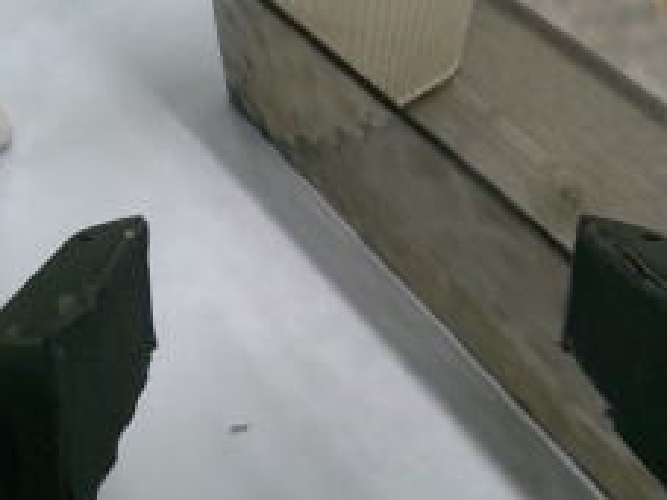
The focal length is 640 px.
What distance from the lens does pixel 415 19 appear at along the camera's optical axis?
0.226 meters

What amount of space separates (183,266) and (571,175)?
0.509ft

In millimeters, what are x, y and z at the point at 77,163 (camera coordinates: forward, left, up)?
(252, 104, 35)

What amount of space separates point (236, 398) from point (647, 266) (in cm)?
14.9

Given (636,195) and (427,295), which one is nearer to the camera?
(427,295)

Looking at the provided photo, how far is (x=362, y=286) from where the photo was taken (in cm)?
22.9

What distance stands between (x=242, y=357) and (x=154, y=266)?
49mm

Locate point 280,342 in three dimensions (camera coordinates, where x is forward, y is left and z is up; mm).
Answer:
(217, 18, -31)

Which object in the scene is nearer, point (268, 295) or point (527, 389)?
point (527, 389)

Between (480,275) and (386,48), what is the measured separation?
0.312 ft

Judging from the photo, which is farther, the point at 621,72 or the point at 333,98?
the point at 621,72

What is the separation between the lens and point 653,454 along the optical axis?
3.28 inches

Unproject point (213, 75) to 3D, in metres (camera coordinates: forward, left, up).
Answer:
(0.279, 0.054, 0.078)

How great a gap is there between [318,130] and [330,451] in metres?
0.102

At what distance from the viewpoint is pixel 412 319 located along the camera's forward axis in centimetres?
22.3

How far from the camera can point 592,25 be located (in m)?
0.285

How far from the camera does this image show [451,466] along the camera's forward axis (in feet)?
0.653

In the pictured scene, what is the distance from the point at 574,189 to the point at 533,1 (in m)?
0.108

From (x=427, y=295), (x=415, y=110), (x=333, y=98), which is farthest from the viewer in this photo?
(x=415, y=110)

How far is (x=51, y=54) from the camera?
11.15 inches

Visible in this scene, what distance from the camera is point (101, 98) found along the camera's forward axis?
0.887 ft

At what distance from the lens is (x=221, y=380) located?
0.209m

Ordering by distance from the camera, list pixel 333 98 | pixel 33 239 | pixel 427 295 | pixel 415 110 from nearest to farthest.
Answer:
pixel 333 98, pixel 427 295, pixel 33 239, pixel 415 110
